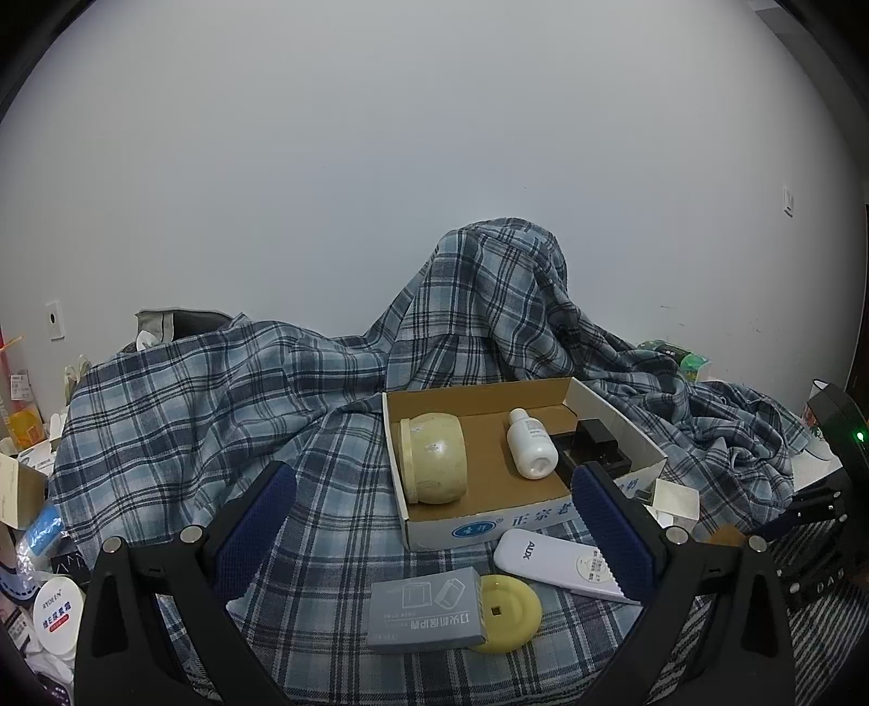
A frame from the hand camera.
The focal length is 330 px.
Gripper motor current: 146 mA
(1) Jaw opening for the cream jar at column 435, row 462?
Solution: about 4.7 centimetres
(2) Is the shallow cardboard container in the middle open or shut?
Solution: It is open at the top, with a few items inside.
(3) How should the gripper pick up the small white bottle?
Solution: gently, around its body
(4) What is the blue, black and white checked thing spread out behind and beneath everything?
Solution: a plaid cloth
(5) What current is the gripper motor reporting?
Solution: The gripper motor is reporting 146 mA.
